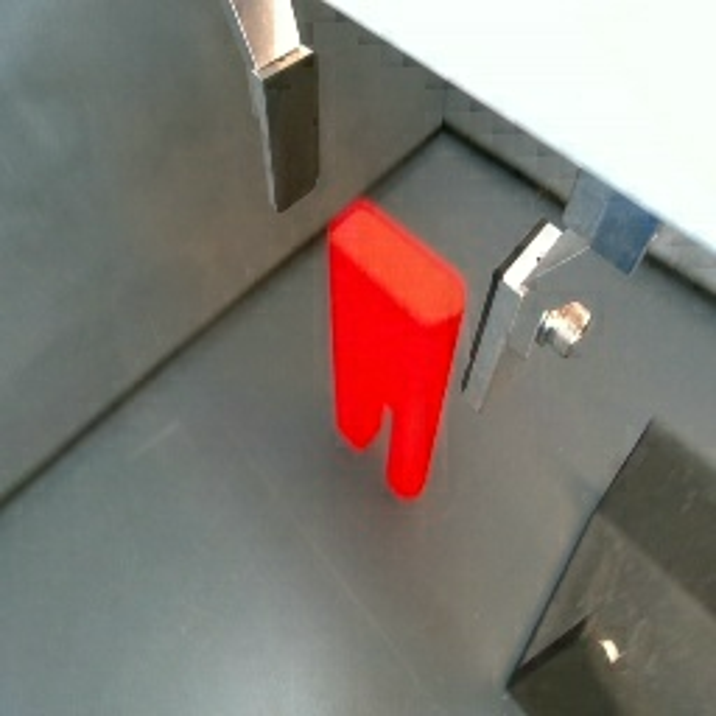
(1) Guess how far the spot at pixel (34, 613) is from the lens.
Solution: 19.4 centimeters
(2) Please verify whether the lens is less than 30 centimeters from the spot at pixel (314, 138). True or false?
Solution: True
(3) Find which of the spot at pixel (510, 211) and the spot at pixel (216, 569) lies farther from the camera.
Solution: The spot at pixel (510, 211)
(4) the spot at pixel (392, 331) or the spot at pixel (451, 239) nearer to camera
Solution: The spot at pixel (392, 331)
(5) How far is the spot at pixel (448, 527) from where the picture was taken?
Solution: 21.1 centimeters
